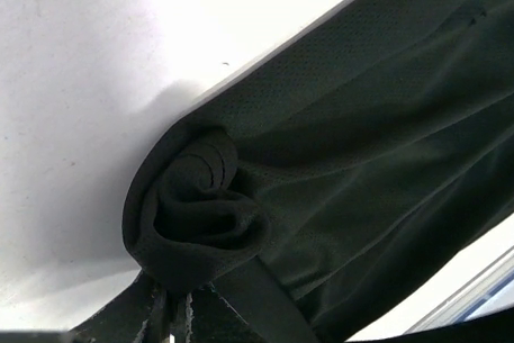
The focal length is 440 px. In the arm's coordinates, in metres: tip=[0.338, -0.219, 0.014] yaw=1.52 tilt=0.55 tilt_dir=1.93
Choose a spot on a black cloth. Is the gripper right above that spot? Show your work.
Black cloth: at (394, 134)
Spot straight below the gripper: (176, 253)
Error right in the picture: about 0.086 m
Error up in the picture: about 0.028 m
Picture right, in the arm's axes = (cos(yaw), sin(yaw)) = (cos(1.52), sin(1.52)) = (0.051, 0.999)
Picture up, in the arm's axes = (-sin(yaw), cos(yaw)) = (-0.999, 0.051)
Move = error right * picture right + error up * picture up = 0.086 * (0.051, 0.999) + 0.028 * (-0.999, 0.051) = (-0.024, 0.087) m
Target = tip + move = (0.338, -0.219) + (-0.024, 0.087) = (0.314, -0.132) m
Distance to move = sqrt((-0.024)^2 + 0.087^2) = 0.090 m
Lined up (within 0.02 m)? 0.090 >= 0.02, so no
